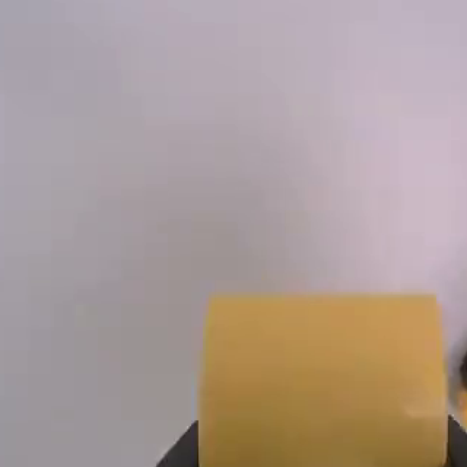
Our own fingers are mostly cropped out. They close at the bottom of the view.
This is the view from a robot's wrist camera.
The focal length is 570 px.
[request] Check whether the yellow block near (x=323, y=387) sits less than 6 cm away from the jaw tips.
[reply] Yes.
